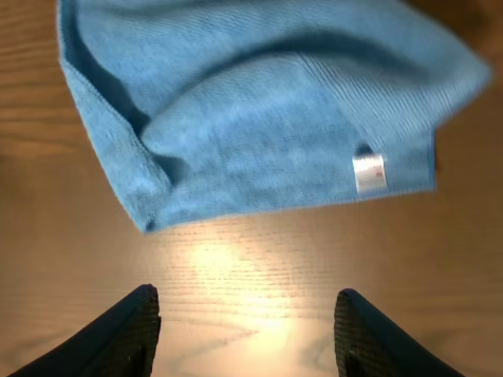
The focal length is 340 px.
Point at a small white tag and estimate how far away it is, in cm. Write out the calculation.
Pixel: (368, 164)
Opposite edges: (367, 156), (372, 189)
Apparent size = √((372 - 367)² + (189 - 156)²) = 33 px
True size ≈ 2.5 cm
Distance = focal length · true size / apparent size = 340 · 2.5 / 33 = 25.8 cm
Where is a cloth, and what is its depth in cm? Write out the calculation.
Pixel: (236, 93)
Opposite edges: (81, 116), (449, 116)
Apparent size = 449 - 81 = 368 px
True size ≈ 26.5 cm
Distance = focal length · true size / apparent size = 340 · 26.5 / 368 = 24.5 cm
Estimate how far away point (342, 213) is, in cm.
26.4
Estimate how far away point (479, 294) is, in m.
0.260
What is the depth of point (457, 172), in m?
0.240
